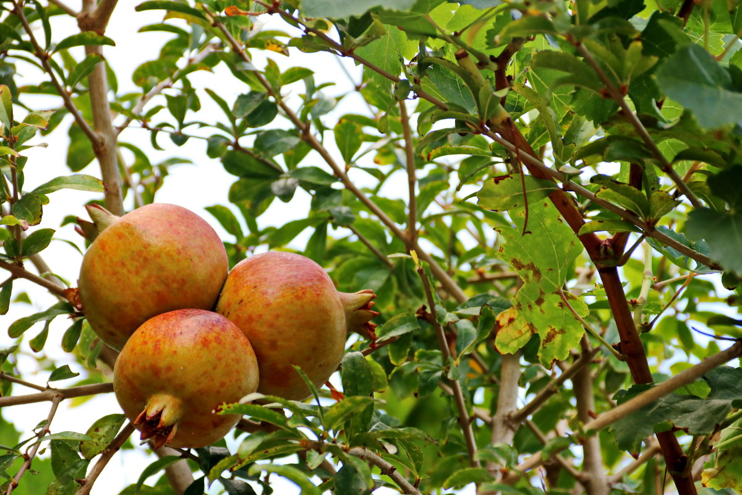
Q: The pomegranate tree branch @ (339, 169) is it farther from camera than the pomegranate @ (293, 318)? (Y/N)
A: Y
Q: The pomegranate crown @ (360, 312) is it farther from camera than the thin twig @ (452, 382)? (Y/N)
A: N
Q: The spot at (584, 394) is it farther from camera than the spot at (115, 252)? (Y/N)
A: Y
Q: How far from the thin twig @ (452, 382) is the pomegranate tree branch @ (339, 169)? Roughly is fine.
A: 0.18 m
